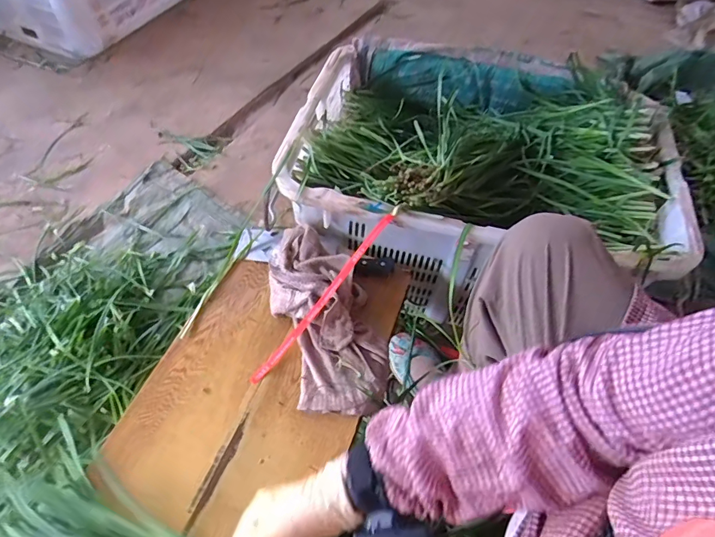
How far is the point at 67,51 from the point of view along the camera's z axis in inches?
62.42

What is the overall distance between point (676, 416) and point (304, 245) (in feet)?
1.815

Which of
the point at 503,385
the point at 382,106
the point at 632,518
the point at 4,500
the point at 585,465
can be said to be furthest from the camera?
the point at 382,106

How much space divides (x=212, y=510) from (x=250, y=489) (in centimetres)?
4.9

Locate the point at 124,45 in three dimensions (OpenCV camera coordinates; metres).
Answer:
(-0.885, -0.846, 1.659)

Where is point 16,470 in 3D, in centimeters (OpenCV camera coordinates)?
(-58.0, 34.2, 74.2)

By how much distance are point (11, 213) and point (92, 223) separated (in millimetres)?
222

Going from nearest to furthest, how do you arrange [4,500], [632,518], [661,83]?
1. [632,518]
2. [4,500]
3. [661,83]

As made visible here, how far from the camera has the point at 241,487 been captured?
553mm

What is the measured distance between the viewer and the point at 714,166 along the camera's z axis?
4.168 ft

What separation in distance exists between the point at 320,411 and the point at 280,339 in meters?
0.135

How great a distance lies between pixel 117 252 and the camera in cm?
103.2

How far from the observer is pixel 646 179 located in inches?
30.39

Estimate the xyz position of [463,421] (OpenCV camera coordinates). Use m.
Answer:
(0.092, 0.132, 0.378)

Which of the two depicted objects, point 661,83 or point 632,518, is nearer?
point 632,518

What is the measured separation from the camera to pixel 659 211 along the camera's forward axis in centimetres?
74.2

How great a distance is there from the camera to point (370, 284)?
734mm

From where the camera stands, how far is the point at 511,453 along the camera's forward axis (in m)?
0.346

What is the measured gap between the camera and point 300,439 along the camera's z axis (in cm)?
59.1

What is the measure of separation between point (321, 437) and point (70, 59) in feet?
5.453

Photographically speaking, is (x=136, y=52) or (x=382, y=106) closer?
(x=382, y=106)

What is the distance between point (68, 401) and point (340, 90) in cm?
84.2

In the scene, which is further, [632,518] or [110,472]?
[110,472]
